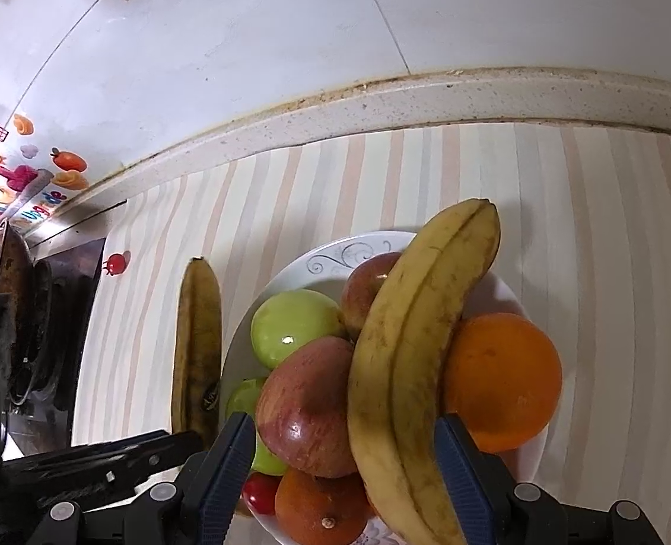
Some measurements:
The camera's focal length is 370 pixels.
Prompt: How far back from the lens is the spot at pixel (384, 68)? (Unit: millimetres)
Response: Somewhere near 250 mm.

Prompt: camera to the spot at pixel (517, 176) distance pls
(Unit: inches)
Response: Somewhere near 9.2 in.

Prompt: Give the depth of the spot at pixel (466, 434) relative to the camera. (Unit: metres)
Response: The depth is 0.090 m.

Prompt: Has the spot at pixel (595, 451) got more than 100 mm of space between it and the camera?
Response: Yes.

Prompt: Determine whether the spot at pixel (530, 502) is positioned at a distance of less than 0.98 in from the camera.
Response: No.

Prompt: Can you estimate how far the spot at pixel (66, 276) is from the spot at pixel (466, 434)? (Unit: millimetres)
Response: 635 mm

